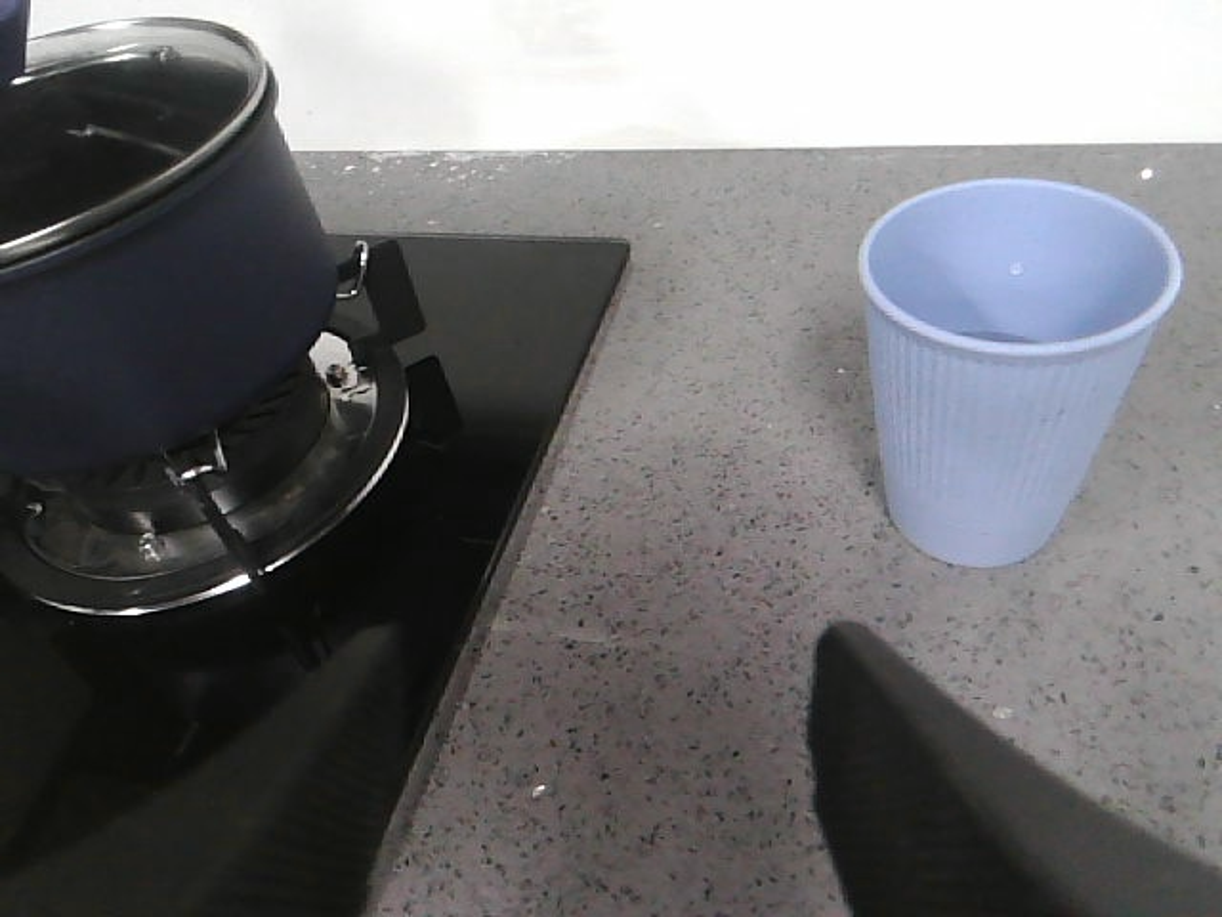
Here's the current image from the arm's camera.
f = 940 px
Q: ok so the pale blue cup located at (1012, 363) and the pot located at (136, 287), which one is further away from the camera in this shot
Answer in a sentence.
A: I think the pot.
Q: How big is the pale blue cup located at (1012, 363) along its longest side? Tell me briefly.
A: Approximately 11.6 centimeters.
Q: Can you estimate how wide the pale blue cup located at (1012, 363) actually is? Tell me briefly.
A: About 7.7 centimeters.
